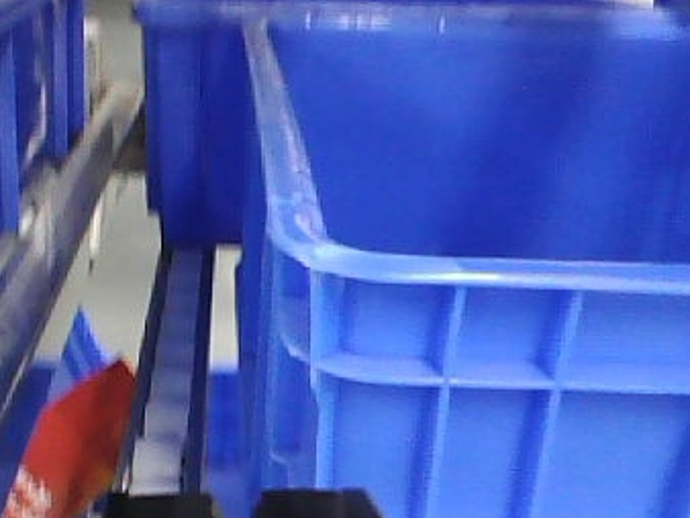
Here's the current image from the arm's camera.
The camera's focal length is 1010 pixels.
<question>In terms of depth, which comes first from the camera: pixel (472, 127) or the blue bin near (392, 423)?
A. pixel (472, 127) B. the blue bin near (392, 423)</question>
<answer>B.</answer>
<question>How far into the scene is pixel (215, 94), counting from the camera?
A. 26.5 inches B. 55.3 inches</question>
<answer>A.</answer>
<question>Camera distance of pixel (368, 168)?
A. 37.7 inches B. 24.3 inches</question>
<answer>B.</answer>
